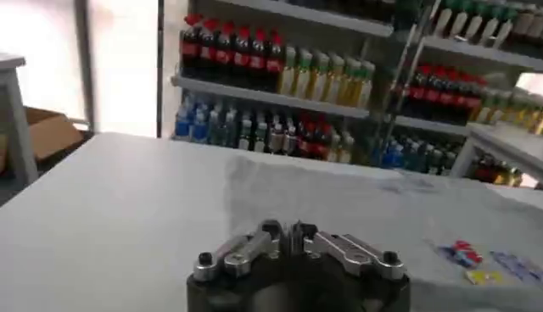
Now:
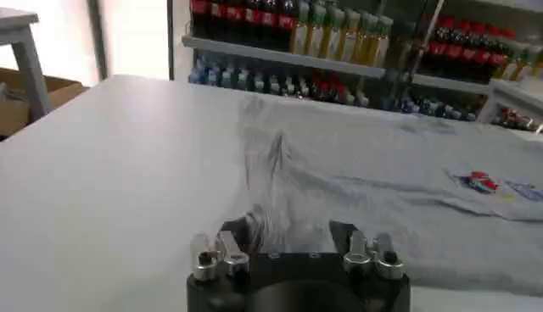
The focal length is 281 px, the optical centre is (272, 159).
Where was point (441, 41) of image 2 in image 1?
[420, 86]
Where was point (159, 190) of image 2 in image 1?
[142, 285]
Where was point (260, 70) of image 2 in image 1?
[248, 109]
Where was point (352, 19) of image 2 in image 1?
[337, 64]
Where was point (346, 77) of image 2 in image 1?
[332, 115]
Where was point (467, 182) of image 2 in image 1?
[451, 255]
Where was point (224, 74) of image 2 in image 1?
[212, 112]
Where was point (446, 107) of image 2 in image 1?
[427, 146]
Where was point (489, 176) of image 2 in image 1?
[473, 247]
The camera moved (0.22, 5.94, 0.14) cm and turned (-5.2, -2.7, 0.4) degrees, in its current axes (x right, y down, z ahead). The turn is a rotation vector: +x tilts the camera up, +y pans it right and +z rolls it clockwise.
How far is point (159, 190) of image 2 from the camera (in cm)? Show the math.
Same point in image 1: (142, 285)
Lens distortion: small
Corrected for the turn = (142, 285) rotated by (5.2, 2.7, -0.4) degrees = (163, 254)
Disparity in y = 254 − 190 = 64 px
Pixels from centre = 254 − 159 = 95 px
Depth = (focal length × move down − pixels from centre × move ahead) / disparity = (281 × 5.94 − 95 × 0.14) / 64 = (1669.14 − 13.3) / 64 = 1655.84 / 64 = 25.9 cm
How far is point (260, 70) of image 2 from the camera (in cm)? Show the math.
Same point in image 1: (248, 109)
Lens distortion: small
Corrected for the turn = (248, 109) rotated by (5.2, 2.7, -0.4) degrees = (261, 82)
Disparity in y = 82 − 70 = 12 px
Pixels from centre = 82 − 159 = -77 px
Depth = (focal length × move down − pixels from centre × move ahead) / disparity = (281 × 5.94 − (-77) × 0.14) / 12 = (1669.14 − (-10.78)) / 12 = 1679.92 / 12 = 140.0 cm
